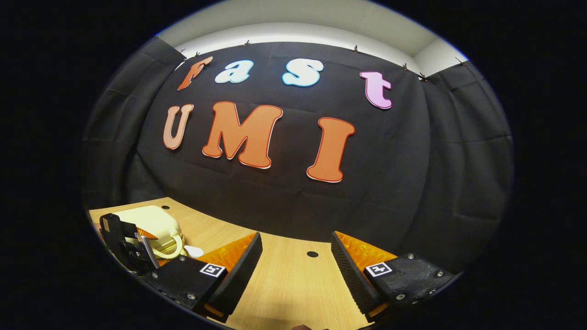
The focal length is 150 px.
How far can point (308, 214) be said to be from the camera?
62.9 cm

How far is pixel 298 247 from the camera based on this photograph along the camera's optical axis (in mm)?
625

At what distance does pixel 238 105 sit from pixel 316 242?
804mm

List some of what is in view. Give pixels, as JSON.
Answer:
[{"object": "suitcase", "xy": [151, 222]}]

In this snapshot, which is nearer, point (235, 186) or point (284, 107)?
point (284, 107)

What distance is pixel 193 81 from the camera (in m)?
0.55

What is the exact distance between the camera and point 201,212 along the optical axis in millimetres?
695

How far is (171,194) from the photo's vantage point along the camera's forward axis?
0.69 m

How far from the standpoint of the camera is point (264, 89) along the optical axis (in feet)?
1.74

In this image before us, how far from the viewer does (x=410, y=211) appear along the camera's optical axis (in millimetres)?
579

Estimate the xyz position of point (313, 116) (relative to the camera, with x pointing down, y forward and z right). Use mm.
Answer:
(-274, 536, 83)

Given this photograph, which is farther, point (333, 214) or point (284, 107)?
point (333, 214)

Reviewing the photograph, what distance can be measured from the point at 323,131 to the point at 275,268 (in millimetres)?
607

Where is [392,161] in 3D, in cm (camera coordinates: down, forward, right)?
(-8.8, 54.6, 42.9)

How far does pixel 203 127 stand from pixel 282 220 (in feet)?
2.02

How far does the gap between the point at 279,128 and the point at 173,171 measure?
64.0cm

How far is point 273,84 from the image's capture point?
1.714 ft
